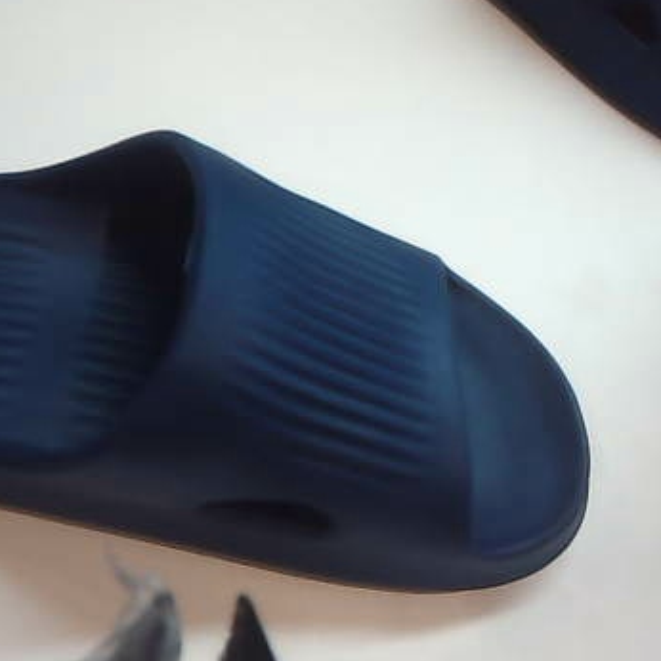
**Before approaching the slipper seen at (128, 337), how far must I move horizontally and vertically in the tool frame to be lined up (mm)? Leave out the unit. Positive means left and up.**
[36, -54]

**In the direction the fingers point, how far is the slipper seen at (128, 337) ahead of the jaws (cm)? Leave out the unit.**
14.2

